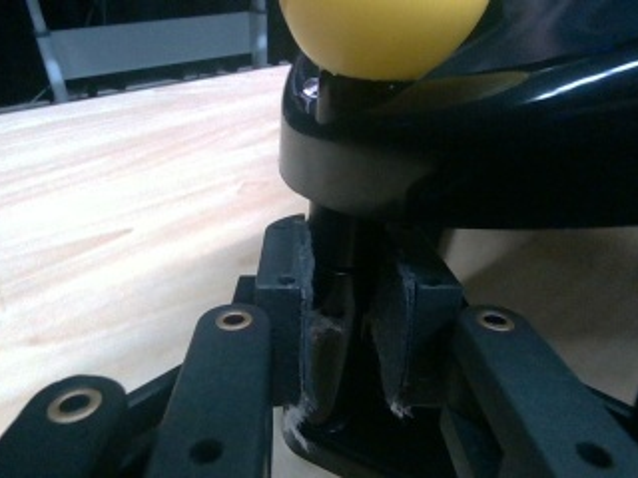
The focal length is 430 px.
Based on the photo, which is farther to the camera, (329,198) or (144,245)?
(144,245)

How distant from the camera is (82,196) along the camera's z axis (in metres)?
0.239

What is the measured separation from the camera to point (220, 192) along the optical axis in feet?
0.825

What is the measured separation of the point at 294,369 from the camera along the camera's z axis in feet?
0.254

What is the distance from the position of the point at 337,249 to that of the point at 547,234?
0.191 m

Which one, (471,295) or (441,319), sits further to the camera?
(471,295)

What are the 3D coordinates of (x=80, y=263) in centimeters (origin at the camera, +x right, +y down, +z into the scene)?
(-11.1, 1.2, 19.6)

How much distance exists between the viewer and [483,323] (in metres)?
0.073

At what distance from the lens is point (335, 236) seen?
0.090 meters

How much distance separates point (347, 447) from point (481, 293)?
123 millimetres

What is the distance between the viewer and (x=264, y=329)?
68 millimetres

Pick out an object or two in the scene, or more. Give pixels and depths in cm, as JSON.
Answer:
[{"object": "yellow ball", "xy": [385, 32], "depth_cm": 5.7}, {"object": "thin black peg", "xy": [335, 243], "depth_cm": 9.0}]

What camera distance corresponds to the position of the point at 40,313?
0.563ft

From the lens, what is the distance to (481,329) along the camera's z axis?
7.1 centimetres

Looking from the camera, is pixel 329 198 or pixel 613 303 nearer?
pixel 329 198

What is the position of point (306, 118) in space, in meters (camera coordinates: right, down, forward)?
(-0.002, -0.022, 0.078)

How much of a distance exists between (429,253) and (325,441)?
49 millimetres

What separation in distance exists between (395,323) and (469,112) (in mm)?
40
